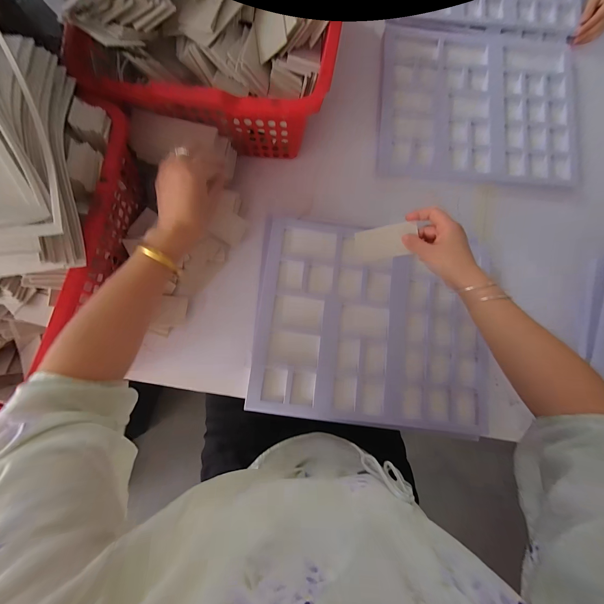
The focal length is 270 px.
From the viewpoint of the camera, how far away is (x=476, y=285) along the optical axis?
35.1 cm

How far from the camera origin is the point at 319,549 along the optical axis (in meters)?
0.209

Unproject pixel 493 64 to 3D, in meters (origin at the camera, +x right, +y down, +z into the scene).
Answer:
(0.424, -0.528, 0.590)

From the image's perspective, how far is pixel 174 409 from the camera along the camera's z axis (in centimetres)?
120.3

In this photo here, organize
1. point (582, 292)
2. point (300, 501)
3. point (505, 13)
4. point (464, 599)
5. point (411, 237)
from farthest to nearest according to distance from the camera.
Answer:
point (505, 13) > point (582, 292) > point (411, 237) > point (300, 501) > point (464, 599)

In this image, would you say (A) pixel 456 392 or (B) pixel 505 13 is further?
(B) pixel 505 13

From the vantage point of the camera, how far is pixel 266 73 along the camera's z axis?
43.1cm

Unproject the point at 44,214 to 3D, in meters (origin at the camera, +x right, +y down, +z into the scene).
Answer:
(-0.279, -0.094, 0.288)

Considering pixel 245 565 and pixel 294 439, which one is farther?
pixel 294 439

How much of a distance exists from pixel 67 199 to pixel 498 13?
960 mm

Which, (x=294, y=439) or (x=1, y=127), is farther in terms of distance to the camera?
(x=294, y=439)

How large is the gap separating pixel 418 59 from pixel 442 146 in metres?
0.205

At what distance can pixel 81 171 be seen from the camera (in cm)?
35.1

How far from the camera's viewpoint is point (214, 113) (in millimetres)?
423

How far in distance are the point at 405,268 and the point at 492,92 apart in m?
0.464

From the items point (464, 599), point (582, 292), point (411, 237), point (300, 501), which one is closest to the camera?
point (464, 599)

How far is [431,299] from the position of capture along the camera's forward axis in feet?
1.640

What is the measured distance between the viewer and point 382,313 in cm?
49.4

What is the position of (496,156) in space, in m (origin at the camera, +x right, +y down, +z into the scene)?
(0.414, -0.310, 0.566)

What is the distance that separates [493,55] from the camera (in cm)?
59.3

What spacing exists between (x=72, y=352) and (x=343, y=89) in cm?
67.5

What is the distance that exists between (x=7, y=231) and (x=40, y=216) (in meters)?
0.036

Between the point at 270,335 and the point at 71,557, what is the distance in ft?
1.085
